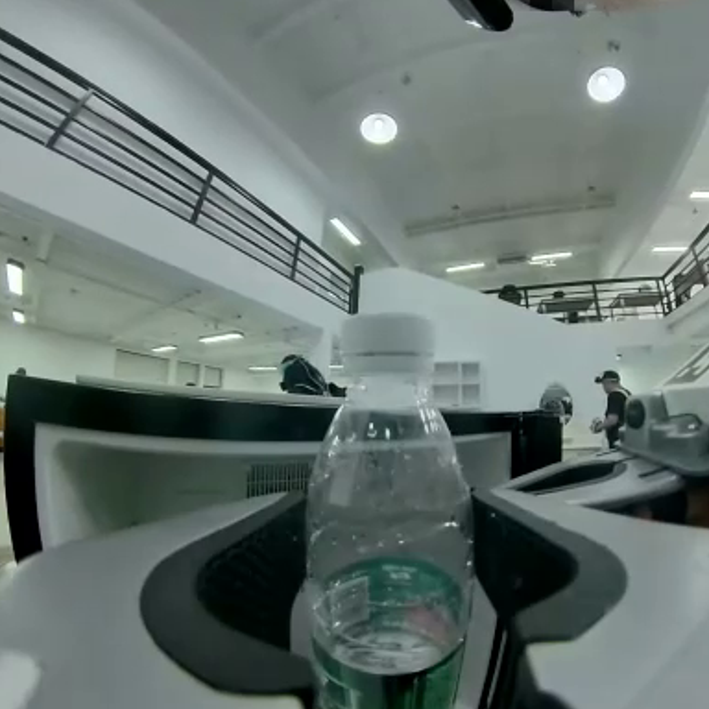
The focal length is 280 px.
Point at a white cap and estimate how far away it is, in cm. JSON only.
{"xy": [373, 342], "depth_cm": 10.0}
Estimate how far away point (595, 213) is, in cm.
517.9
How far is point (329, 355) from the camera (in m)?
4.110
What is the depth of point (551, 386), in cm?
348.9
